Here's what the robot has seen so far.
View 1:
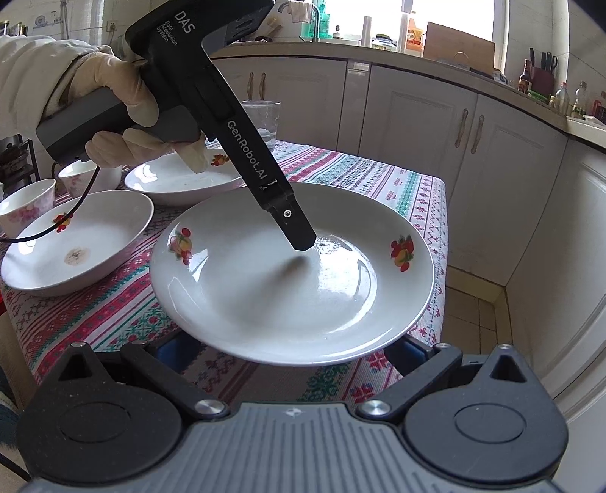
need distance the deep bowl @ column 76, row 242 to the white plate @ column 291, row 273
24.4 cm
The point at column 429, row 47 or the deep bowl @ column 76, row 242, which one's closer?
the deep bowl @ column 76, row 242
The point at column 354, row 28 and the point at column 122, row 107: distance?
151.7 cm
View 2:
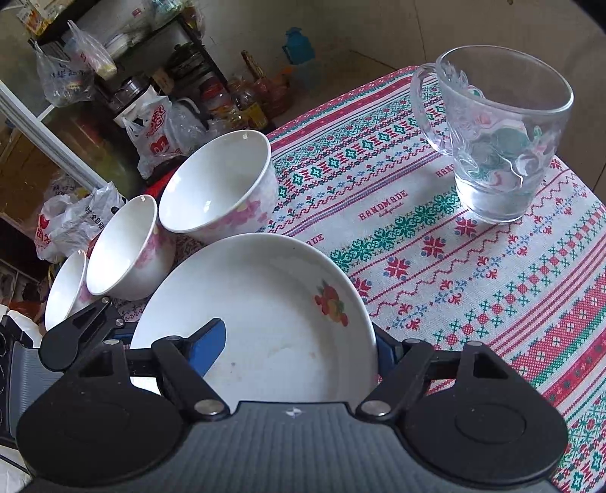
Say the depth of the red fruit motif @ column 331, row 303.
14.3 cm
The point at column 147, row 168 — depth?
113.9 cm
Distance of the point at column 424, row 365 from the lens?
7.5 cm
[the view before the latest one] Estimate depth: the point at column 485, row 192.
80.0 cm
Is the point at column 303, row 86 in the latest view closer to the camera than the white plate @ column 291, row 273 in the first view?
no
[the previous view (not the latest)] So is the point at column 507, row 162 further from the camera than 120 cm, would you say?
no
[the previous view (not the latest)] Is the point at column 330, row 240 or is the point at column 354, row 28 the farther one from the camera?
the point at column 354, row 28
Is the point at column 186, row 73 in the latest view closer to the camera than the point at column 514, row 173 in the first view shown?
no
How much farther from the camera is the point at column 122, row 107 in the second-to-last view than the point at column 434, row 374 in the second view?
6.4 cm
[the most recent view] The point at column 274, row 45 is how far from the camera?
124.7 cm
